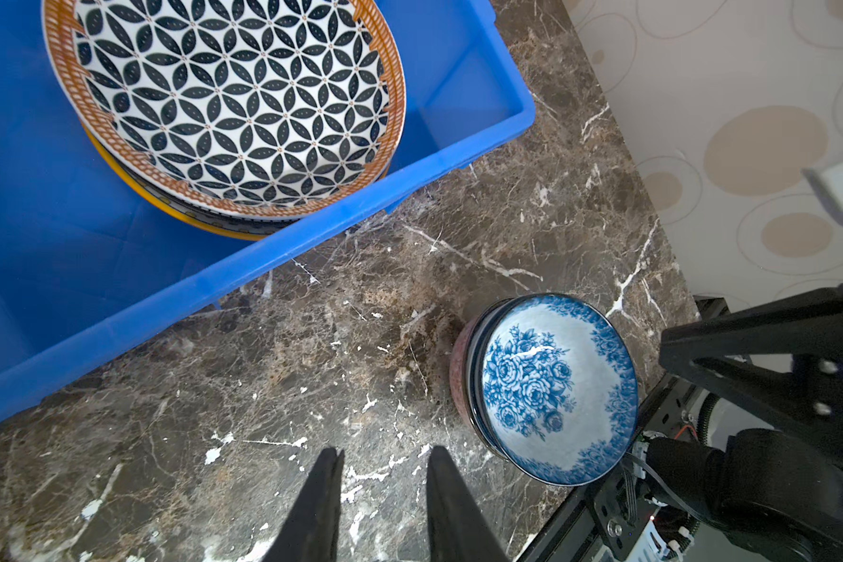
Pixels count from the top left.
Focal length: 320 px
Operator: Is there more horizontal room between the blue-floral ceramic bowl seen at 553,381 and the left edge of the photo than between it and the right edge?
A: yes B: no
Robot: A
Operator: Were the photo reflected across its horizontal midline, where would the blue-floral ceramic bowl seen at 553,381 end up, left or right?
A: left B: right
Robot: B
